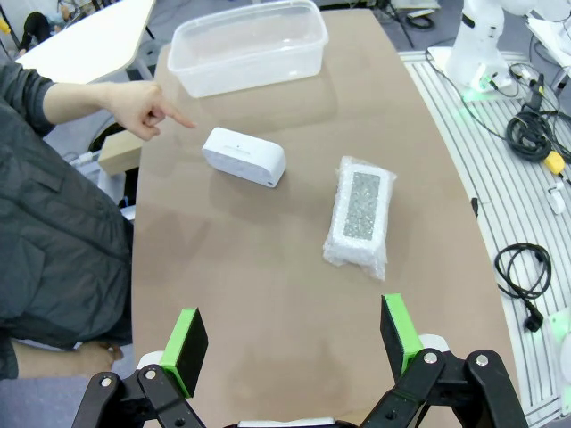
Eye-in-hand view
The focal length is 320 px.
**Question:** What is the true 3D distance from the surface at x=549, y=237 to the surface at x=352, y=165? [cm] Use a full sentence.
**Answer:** The Euclidean distance from the surface at x=549, y=237 to the surface at x=352, y=165 measures 53.5 cm.

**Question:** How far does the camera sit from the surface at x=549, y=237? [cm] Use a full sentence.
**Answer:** Looking through the camera, the surface at x=549, y=237 is about 58.6 cm away.

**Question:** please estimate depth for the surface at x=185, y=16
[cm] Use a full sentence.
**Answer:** From where the picture was taken, the surface at x=185, y=16 is about 241.7 cm away.

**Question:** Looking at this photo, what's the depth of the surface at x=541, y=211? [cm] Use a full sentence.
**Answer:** The surface at x=541, y=211 sits 61.4 cm from the camera.

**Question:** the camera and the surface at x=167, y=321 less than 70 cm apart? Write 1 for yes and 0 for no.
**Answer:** 1

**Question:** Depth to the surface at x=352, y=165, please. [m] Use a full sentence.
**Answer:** The camera is separated from the surface at x=352, y=165 by 0.494 m.

